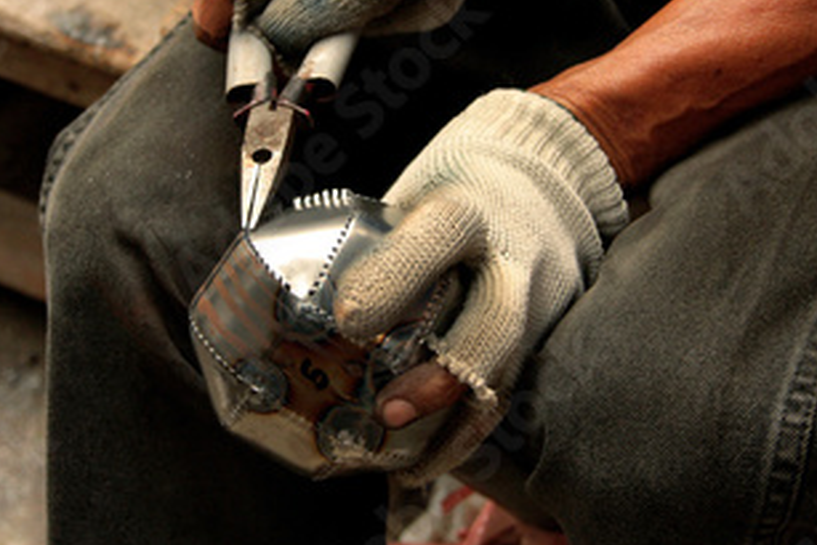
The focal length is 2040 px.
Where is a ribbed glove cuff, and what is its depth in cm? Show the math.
Location: (552, 147)
Edges: (488, 94), (629, 219)
Apparent span = sqrt((629 - 488)**2 + (219 - 94)**2) = 188 px
Physical span ~ 8.5 cm
Distance from the camera = focal length * physical span / apparent span = 2040 * 8.5 / 188 = 92.2 cm
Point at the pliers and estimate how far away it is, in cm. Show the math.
Location: (275, 107)
Edges: (243, 227), (318, 41)
Apparent span = sqrt((318 - 243)**2 + (227 - 41)**2) = 201 px
Physical span ~ 9.3 cm
Distance from the camera = focal length * physical span / apparent span = 2040 * 9.3 / 201 = 94.4 cm
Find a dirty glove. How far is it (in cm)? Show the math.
Location: (504, 240)
Edges: (408, 474), (546, 99)
Apparent span = sqrt((546 - 408)**2 + (474 - 99)**2) = 400 px
Physical span ~ 17.3 cm
Distance from the camera = focal length * physical span / apparent span = 2040 * 17.3 / 400 = 88.2 cm
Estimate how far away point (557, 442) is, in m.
0.888
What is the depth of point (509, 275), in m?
0.860
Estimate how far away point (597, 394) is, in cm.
87.6
